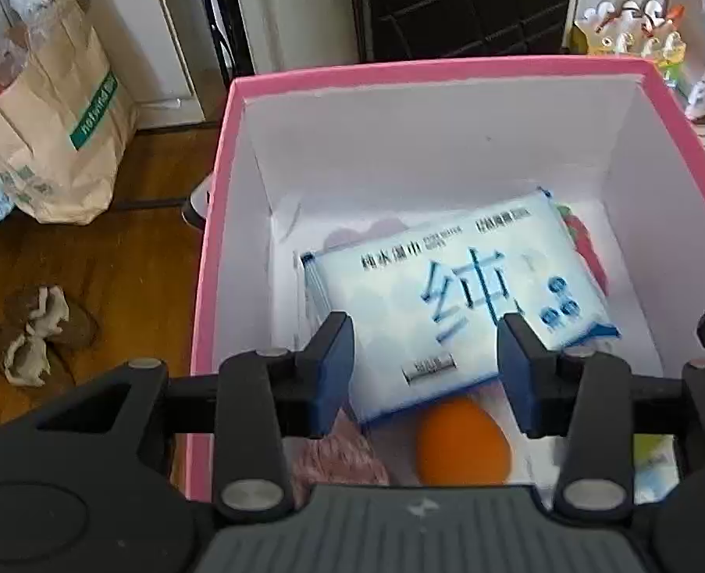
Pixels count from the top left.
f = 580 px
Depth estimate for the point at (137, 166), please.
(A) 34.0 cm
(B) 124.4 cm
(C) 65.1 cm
(B) 124.4 cm
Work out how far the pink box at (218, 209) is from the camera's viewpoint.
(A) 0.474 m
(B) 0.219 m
(B) 0.219 m
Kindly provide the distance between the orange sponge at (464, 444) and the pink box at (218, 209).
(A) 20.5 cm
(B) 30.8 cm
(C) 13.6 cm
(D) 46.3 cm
(C) 13.6 cm
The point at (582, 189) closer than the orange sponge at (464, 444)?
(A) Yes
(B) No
(B) No
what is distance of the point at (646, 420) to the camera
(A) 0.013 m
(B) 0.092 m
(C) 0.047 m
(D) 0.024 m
(B) 0.092 m
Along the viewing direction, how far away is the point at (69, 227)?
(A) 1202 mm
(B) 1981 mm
(A) 1202 mm
